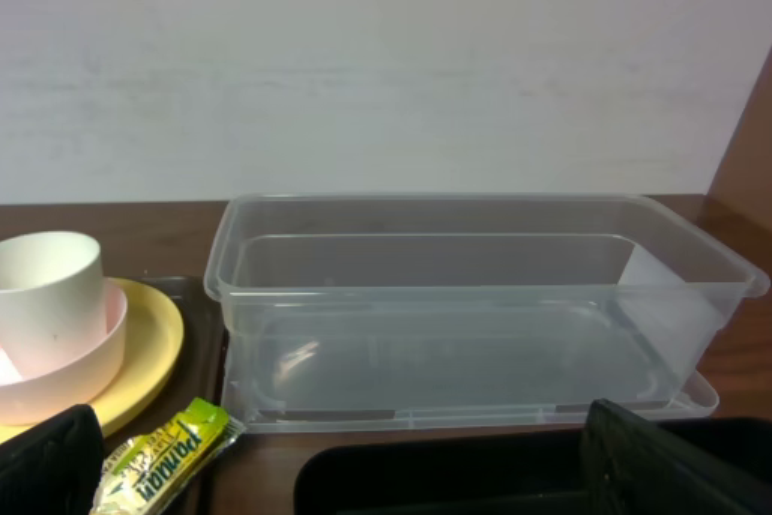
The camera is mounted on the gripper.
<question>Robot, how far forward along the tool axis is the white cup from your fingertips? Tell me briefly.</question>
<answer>About 18.0 centimetres.</answer>
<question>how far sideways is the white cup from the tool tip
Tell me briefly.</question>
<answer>Roughly 15.9 centimetres to the left.</answer>
